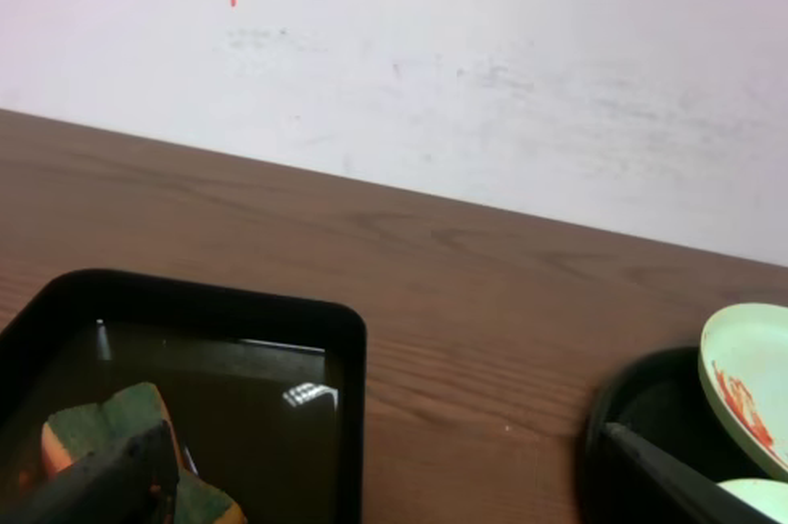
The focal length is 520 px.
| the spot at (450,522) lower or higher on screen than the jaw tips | Lower |
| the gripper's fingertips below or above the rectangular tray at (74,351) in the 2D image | Below |
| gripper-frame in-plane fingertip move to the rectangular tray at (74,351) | Left: 7 in, down: 4 in |
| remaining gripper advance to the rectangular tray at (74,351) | 7 in |
